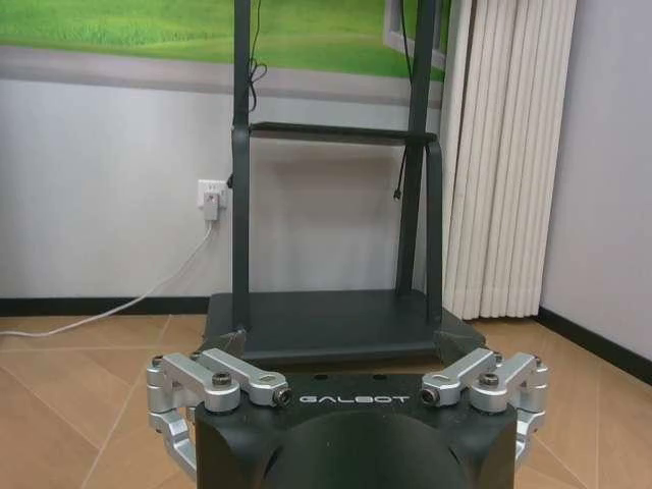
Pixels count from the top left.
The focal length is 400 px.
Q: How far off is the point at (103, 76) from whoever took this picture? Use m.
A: It's about 1.128m away.
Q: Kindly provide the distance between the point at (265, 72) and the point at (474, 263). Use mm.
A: The distance is about 870mm.
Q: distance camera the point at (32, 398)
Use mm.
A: It's roughly 819mm from the lens.
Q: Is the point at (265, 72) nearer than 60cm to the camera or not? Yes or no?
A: No
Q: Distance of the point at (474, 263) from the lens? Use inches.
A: It's roughly 49.9in from the lens.
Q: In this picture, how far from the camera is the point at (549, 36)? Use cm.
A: Around 116.8cm.
